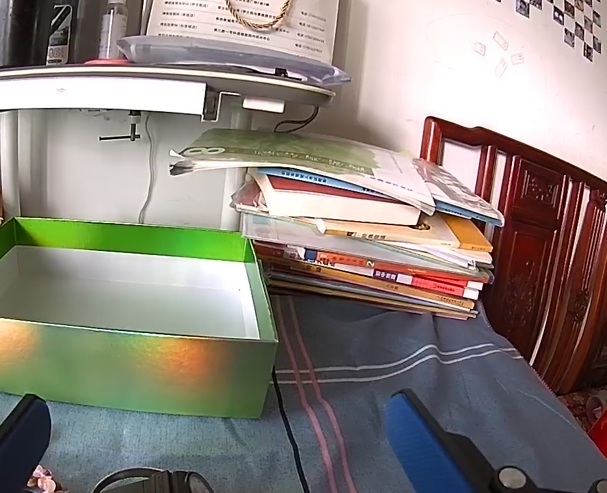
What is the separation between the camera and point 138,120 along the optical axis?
52.3 cm

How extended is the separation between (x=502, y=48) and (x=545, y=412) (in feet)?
2.165

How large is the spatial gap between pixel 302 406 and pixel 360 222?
0.672 ft

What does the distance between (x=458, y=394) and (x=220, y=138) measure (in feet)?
1.224

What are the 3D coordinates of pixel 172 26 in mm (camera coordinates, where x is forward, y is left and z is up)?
(428, 147, 279)

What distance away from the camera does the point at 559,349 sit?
0.894 metres

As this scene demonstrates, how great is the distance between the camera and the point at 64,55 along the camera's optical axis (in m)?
0.373

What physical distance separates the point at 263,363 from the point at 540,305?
2.766 ft

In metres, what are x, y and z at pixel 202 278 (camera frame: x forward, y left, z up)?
(0.437, 0.113, -0.035)

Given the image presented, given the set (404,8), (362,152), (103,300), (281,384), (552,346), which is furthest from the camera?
(552,346)

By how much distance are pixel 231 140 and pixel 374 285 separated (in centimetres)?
23.9

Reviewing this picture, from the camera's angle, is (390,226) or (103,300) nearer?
(103,300)

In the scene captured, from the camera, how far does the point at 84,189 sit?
57.8cm

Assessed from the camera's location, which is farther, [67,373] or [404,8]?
[404,8]

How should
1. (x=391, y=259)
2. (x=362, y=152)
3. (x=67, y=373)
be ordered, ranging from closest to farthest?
1. (x=67, y=373)
2. (x=391, y=259)
3. (x=362, y=152)

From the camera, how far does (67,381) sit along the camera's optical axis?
23.0 cm

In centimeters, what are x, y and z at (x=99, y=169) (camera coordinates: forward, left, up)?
(57.3, 31.8, 13.0)

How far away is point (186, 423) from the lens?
0.257 metres

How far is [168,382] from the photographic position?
0.246 meters

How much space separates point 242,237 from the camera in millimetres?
431

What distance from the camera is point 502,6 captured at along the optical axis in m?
0.632

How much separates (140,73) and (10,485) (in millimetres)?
318

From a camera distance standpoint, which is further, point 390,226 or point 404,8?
point 404,8
